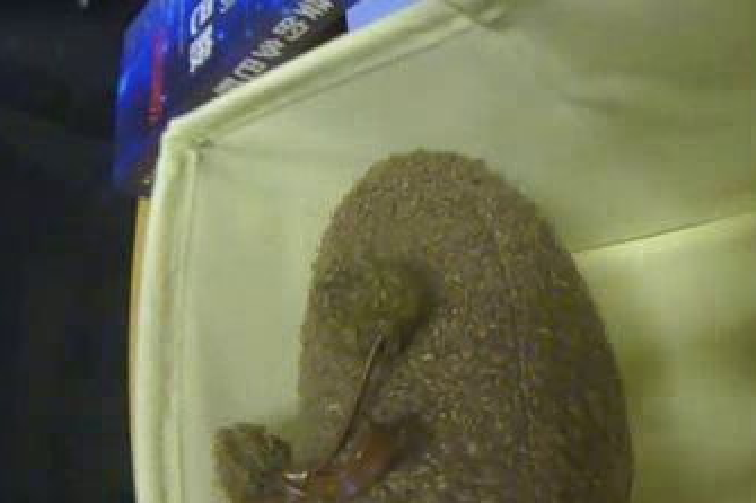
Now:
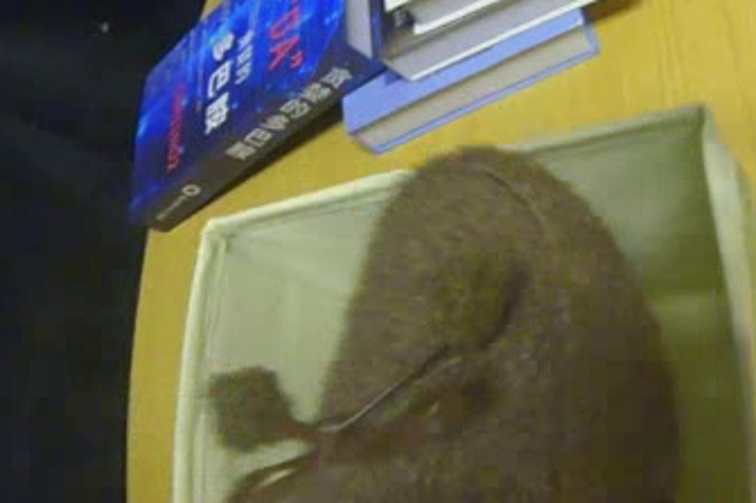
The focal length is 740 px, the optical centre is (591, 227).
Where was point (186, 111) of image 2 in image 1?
[168, 56]
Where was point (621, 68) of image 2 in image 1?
out of view
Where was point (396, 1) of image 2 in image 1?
out of view
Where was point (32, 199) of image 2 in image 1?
[20, 191]
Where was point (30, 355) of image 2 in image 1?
[29, 359]
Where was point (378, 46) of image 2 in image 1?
out of view
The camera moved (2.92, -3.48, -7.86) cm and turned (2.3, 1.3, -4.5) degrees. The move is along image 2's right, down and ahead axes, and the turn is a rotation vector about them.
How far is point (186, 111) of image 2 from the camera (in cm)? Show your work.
Same point in image 1: (168, 56)
Lens distortion: too large to triangulate
Estimated depth ~ 52.0 cm
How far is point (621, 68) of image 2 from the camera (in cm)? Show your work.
Same point in image 1: out of view, so can't triangulate
Estimated depth ~ 42.6 cm
